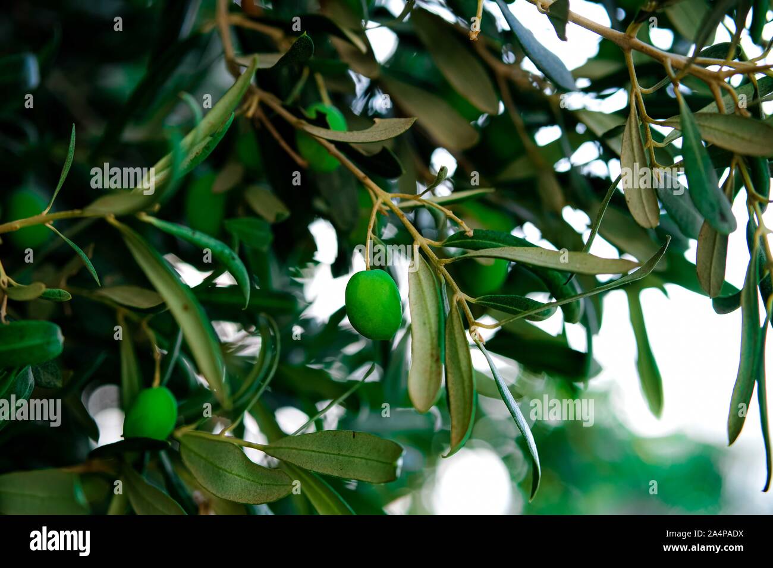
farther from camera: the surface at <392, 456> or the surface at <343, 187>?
the surface at <343, 187>
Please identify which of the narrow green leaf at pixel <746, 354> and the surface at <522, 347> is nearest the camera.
the narrow green leaf at pixel <746, 354>
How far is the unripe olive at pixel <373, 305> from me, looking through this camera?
26.0cm
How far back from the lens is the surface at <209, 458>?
29.7cm
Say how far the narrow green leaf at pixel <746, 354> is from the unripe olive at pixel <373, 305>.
11.4cm
